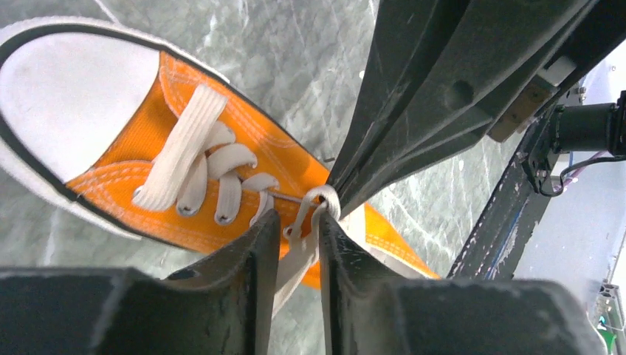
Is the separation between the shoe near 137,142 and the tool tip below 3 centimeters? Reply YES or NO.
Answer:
NO
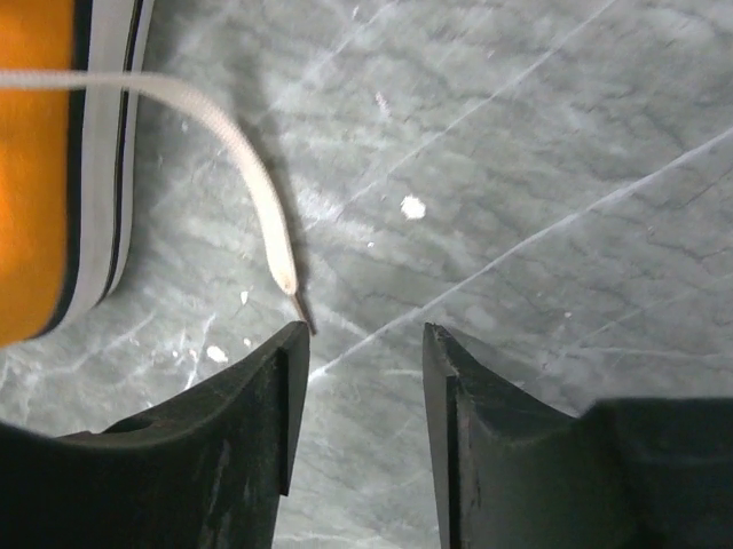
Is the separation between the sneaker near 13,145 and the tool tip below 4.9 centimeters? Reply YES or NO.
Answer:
NO
